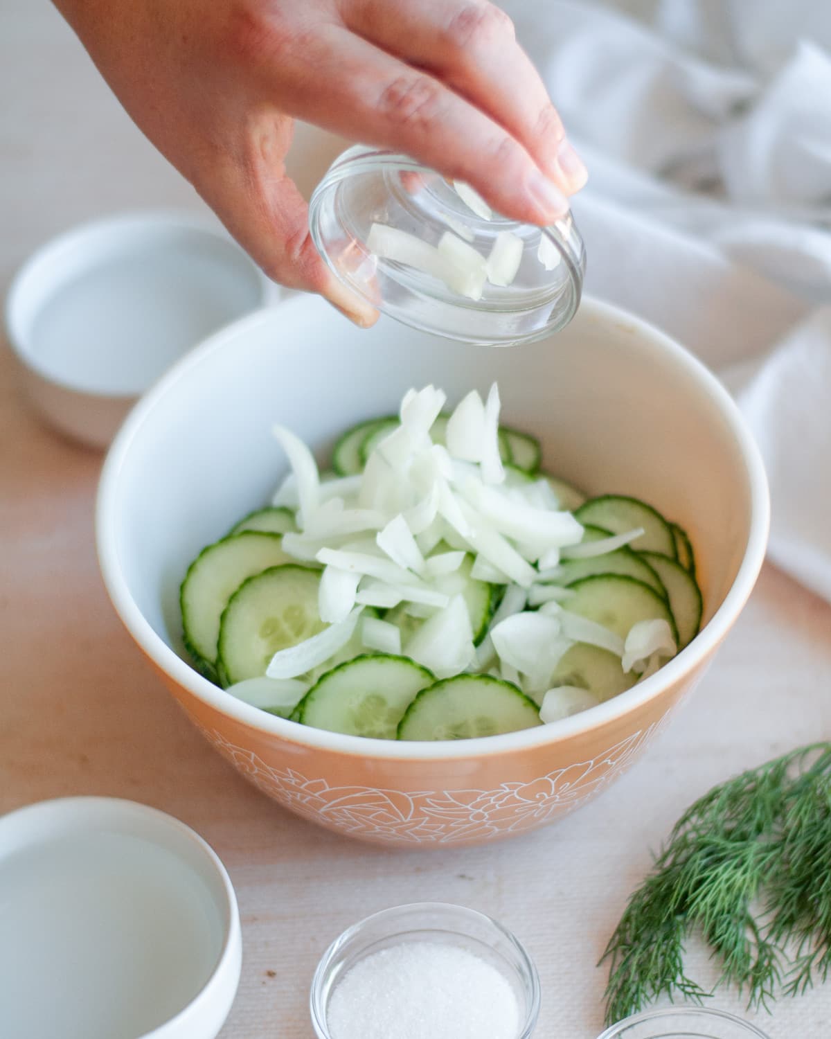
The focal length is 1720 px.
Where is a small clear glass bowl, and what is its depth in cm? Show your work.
Location: (429, 219)
Edges: (313, 194), (573, 313)
Apparent span = sqrt((573 - 313)**2 + (313 - 194)**2) = 286 px
Actual span ~ 7.7 cm
Depth = focal length * actual span / apparent span = 1720 * 7.7 / 286 = 46.3 cm
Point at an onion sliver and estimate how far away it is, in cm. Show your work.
Location: (300, 472)
Edges: (284, 426), (309, 519)
Apparent span = sqrt((309 - 284)**2 + (519 - 426)**2) = 96 px
Actual span ~ 2.8 cm
Depth = focal length * actual span / apparent span = 1720 * 2.8 / 96 = 50.2 cm
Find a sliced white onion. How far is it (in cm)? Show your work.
Location: (523, 519)
Edges: (465, 494), (579, 540)
Apparent span = sqrt((579 - 465)**2 + (540 - 494)**2) = 123 px
Actual span ~ 3.5 cm
Depth = focal length * actual span / apparent span = 1720 * 3.5 / 123 = 48.9 cm
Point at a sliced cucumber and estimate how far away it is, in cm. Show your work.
Location: (467, 710)
Edges: (401, 719), (534, 704)
Apparent span = sqrt((534 - 401)**2 + (719 - 704)**2) = 134 px
Actual span ~ 3.5 cm
Depth = focal length * actual span / apparent span = 1720 * 3.5 / 134 = 44.9 cm
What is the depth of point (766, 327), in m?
0.59
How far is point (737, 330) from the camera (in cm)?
59.3
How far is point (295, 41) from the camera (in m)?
0.41
